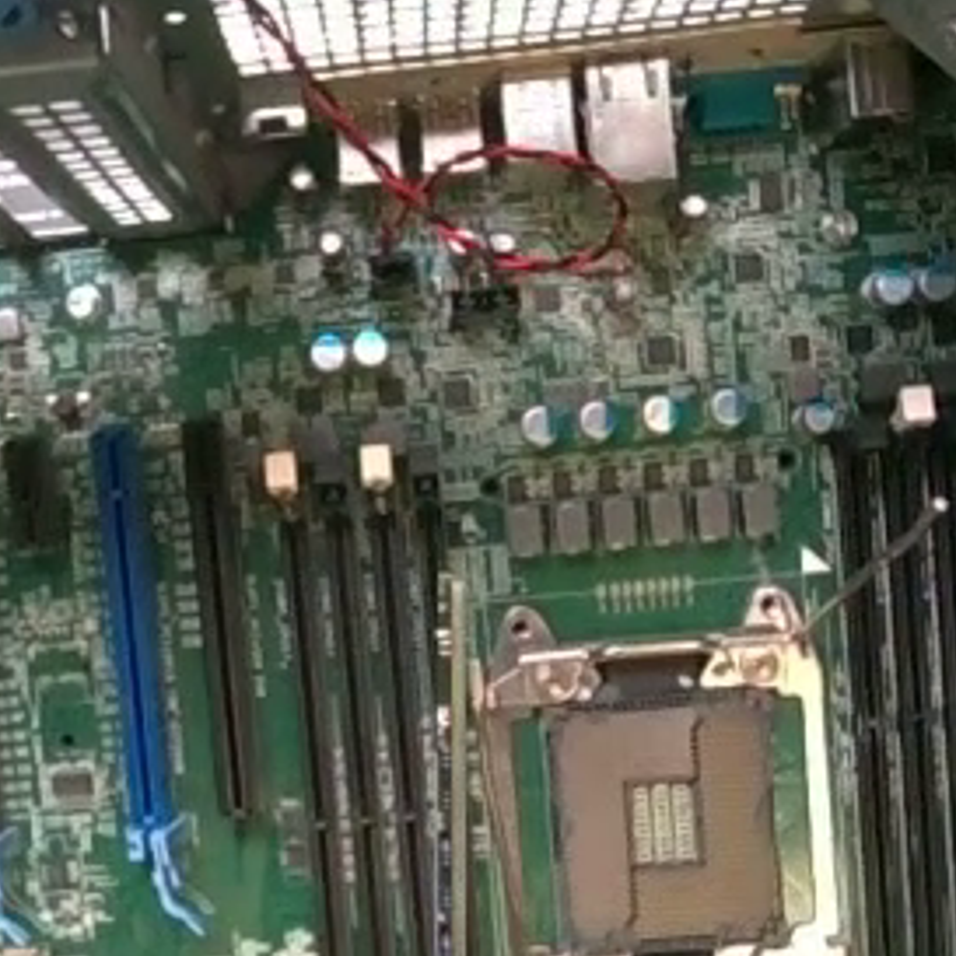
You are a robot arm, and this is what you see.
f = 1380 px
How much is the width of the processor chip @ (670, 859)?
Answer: 4.9 cm
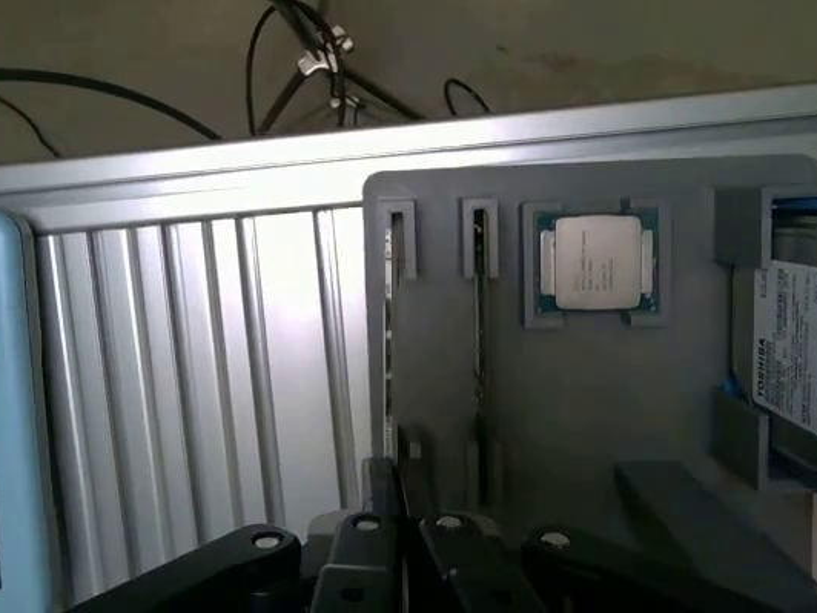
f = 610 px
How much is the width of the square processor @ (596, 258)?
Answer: 5.1 cm
